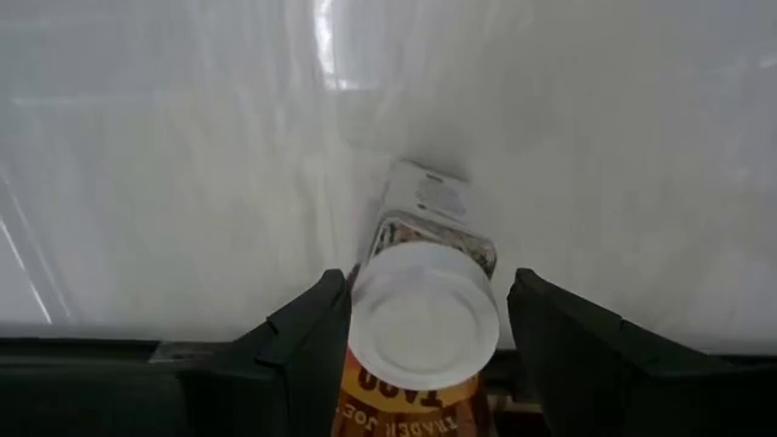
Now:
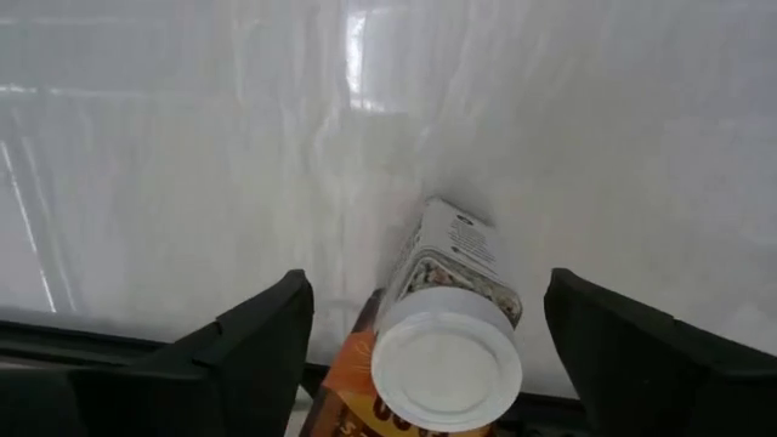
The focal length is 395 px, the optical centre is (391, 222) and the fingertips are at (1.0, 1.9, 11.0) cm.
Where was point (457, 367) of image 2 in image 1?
[433, 324]
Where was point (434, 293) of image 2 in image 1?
[401, 251]
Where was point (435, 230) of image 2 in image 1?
[400, 191]
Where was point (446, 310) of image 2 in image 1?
[417, 268]
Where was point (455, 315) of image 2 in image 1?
[426, 271]
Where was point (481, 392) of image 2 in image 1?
[460, 347]
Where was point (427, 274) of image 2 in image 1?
[393, 234]
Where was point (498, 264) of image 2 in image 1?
[468, 215]
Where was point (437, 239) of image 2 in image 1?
[402, 199]
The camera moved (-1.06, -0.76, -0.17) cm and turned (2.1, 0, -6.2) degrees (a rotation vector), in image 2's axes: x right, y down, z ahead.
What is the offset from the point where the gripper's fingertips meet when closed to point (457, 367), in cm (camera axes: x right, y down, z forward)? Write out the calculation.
Same point in image 1: (433, 324)
Lens distortion: small
Without the rotation = (433, 324) rotated by (-2.1, 0, 6.2) degrees = (421, 344)
Disparity in x = 421 - 457 = -36 px
Pixels from centre = 421 - 391 = 30 px
Depth = (focal length * move right - pixels from centre * move ahead) / disparity = (395 * (-1.06) - 30 * (-0.17)) / (-36) = (-418.7 - (-5.1)) / (-36) = -413.6 / (-36) = 11.5 cm
Right of the camera = (x - centre x) * depth / focal length = (457 - 391) * 11.5 / 395 = 1.9 cm
Down from the camera = (y - centre y) * depth / focal length = (367 - 222) * 11.5 / 395 = 4.2 cm
From the fingertips = (right, down, depth) - fingertips = (1.9, 4.2, 11.5) - (1.0, 1.9, 11.0) = (0.9, 2.3, 0.5) cm
Between the fingers? no
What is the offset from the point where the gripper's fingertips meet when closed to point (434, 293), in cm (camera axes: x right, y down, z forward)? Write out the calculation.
Same point in image 1: (401, 251)
Lens distortion: small
Without the rotation = (401, 251) rotated by (-2.1, 0, 6.2) degrees = (397, 266)
Disparity in x = 397 - 434 = -37 px
Pixels from centre = 397 - 391 = 6 px
Depth = (focal length * move right - pixels from centre * move ahead) / disparity = (395 * (-1.06) - 6 * (-0.17)) / (-37) = (-418.7 - (-1.02)) / (-37) = -417.68 / (-37) = 11.3 cm
Right of the camera = (x - centre x) * depth / focal length = (434 - 391) * 11.3 / 395 = 1.2 cm
Down from the camera = (y - centre y) * depth / focal length = (293 - 222) * 11.3 / 395 = 2.0 cm
From the fingertips = (right, down, depth) - fingertips = (1.2, 2.0, 11.3) - (1.0, 1.9, 11.0) = (0.2, 0.1, 0.3) cm
Between the fingers? yes
